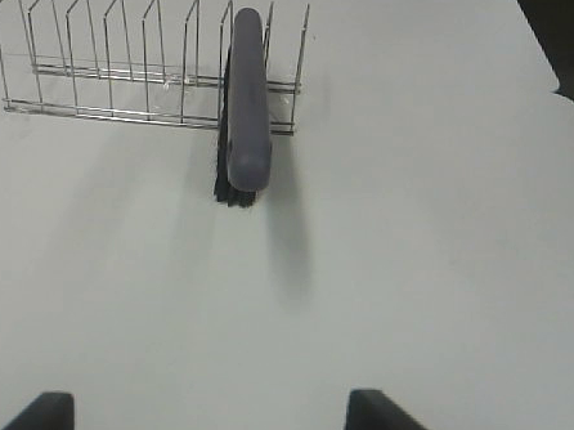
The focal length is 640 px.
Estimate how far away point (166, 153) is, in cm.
61.2
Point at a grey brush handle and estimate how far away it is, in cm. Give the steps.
Pixel: (249, 116)
Endpoints: (228, 99), (267, 99)
Span in pixels = 267 - 228 = 39 px
Actual span ≈ 2.7 cm
Depth = focal length × actual span / span in pixels = 640 × 2.7 / 39 = 44.3 cm
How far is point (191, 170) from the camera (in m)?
0.592
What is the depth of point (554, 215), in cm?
55.1
